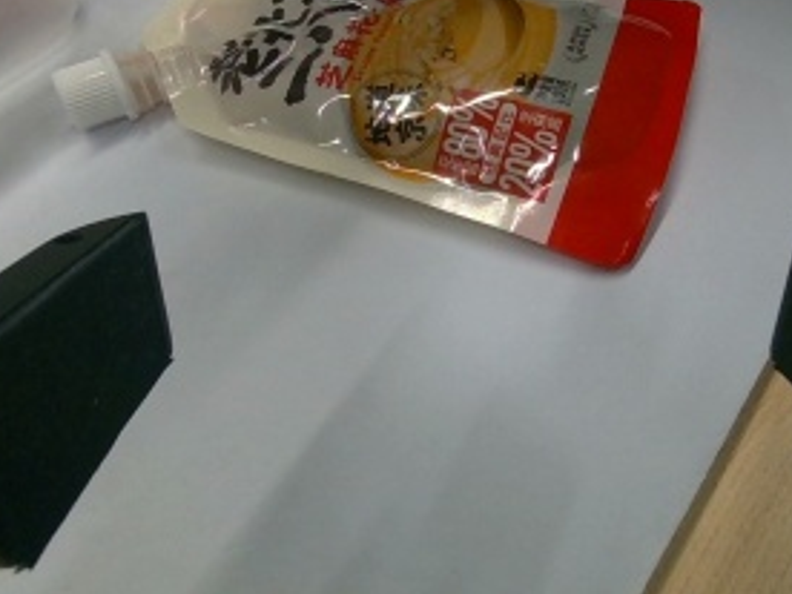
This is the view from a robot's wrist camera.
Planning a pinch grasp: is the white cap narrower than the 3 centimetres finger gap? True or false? True
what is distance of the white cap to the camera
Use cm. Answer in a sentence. I'd say 17.2 centimetres.
